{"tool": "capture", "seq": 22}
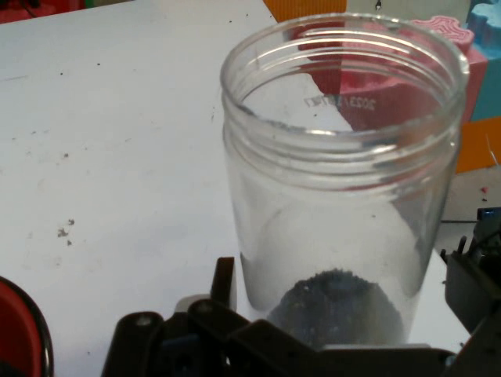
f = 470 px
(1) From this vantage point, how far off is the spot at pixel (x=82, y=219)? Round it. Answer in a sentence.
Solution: I'd estimate 34 centimeters.
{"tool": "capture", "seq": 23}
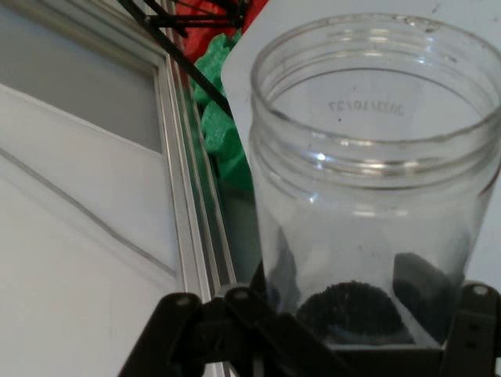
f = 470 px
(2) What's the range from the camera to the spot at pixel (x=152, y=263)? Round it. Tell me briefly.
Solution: About 64 centimeters from the camera.
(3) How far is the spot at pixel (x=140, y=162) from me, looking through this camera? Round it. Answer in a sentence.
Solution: That's 78 centimeters.
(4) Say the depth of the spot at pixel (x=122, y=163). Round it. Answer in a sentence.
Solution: I'd estimate 75 centimeters.
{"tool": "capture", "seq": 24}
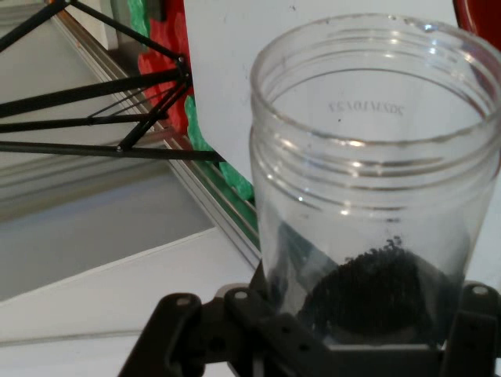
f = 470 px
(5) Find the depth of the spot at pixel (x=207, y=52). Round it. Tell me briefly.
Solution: Roughly 61 centimeters from the viewpoint.
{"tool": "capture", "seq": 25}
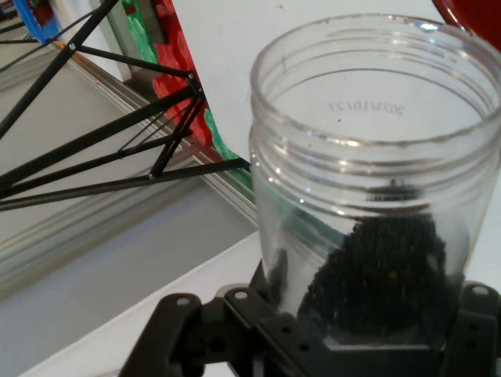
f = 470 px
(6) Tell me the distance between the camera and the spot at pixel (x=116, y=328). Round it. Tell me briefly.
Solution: Roughly 77 centimeters from the viewpoint.
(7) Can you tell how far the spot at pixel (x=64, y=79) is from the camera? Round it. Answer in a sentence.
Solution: The camera is 216 centimeters from the spot at pixel (x=64, y=79).
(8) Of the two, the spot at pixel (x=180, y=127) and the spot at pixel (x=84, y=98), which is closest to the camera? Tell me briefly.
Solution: Going with the spot at pixel (x=180, y=127).
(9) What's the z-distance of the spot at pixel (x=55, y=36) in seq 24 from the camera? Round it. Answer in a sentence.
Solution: It's roughly 205 centimeters from the lens.
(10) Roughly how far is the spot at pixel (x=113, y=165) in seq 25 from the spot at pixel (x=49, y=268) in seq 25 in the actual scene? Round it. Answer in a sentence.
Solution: It's about 30 centimeters.
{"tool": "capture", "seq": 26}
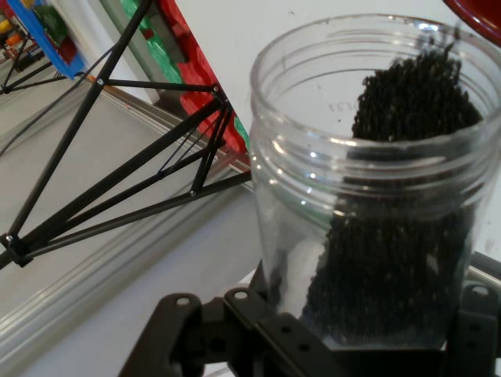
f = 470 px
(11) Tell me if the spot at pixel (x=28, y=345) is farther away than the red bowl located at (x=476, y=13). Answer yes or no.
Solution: yes
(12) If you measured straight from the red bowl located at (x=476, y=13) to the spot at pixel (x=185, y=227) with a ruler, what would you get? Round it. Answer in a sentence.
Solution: It's about 89 centimeters.
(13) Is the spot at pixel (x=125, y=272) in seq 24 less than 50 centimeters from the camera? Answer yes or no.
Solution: no
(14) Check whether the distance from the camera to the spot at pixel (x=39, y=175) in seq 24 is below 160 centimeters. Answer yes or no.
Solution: yes
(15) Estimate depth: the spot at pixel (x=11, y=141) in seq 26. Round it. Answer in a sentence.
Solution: It's roughly 251 centimeters from the lens.
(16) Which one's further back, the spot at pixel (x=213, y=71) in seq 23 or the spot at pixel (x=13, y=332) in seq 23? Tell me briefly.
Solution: The spot at pixel (x=213, y=71) in seq 23.
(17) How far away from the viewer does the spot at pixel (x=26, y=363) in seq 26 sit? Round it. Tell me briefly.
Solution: 96 centimeters from the camera.
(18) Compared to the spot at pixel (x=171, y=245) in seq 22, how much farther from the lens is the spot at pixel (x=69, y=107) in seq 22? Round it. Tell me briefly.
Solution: Estimated 14 centimeters.
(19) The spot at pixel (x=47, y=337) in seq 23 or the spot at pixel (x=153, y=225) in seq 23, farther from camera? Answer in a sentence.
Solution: The spot at pixel (x=153, y=225) in seq 23 lies farther out.
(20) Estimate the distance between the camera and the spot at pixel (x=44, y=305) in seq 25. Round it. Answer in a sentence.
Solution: Its depth is about 87 centimeters.
